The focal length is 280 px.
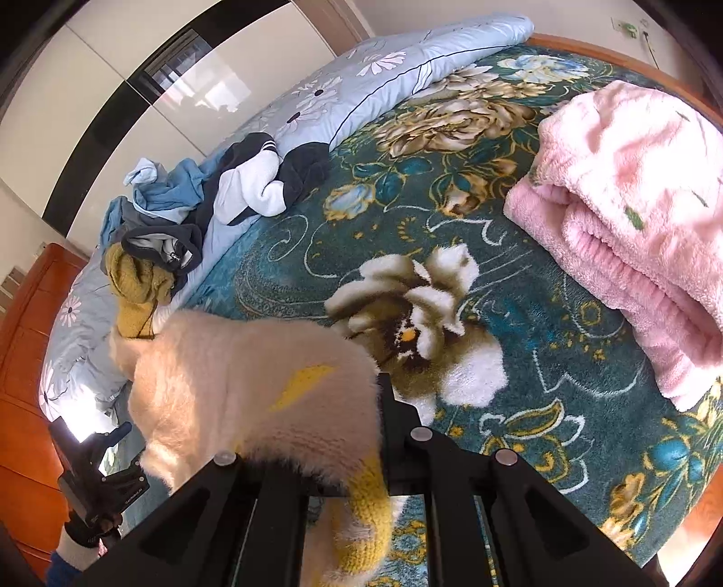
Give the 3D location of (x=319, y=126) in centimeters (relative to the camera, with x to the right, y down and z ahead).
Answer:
(-6.9, -31.1, 39.1)

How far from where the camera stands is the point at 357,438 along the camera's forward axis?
7.8 centimetres

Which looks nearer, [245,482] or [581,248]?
[245,482]

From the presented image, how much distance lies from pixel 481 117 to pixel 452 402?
1.183 ft

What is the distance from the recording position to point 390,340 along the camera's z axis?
0.701ft

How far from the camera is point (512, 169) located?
22.3 centimetres

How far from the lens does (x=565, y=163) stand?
0.11 m

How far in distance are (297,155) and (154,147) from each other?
151.9cm

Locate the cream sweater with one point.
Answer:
(253, 398)

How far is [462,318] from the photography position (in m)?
0.19

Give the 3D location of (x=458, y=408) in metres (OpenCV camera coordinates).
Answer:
(0.064, 0.063, 0.165)

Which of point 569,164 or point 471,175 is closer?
point 569,164

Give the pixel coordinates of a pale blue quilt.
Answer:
(407, 63)

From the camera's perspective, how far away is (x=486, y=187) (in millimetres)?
230

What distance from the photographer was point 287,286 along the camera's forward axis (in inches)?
12.41

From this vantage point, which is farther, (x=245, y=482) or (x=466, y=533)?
(x=245, y=482)

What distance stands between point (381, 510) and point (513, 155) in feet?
1.05

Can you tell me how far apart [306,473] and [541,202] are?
200mm

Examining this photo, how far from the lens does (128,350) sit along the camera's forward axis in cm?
36.5
